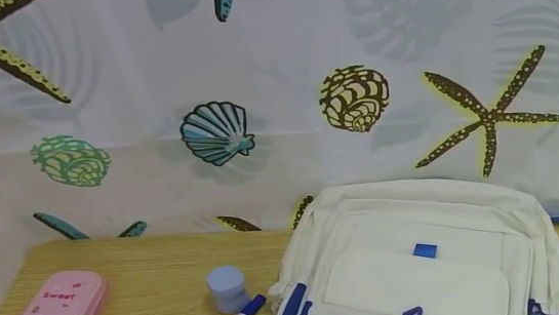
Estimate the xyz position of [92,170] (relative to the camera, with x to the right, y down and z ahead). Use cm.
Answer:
(-22.8, 2.1, 69.6)

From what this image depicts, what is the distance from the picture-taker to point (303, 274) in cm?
60.2

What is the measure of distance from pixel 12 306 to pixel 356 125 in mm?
495

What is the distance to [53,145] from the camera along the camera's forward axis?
0.655 metres

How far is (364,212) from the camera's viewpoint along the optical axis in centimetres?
66.2

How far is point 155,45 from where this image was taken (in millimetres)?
586

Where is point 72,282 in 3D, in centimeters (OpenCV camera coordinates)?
(-24.6, 16.9, 65.9)

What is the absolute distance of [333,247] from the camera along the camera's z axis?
24.66 inches

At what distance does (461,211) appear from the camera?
0.630m

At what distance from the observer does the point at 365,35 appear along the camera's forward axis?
0.563 meters

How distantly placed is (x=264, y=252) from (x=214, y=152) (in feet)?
0.563

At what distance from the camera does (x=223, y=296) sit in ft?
2.026

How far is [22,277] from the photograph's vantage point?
2.395 ft

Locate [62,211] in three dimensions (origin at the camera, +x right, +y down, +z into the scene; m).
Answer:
(-0.282, 0.084, 0.741)
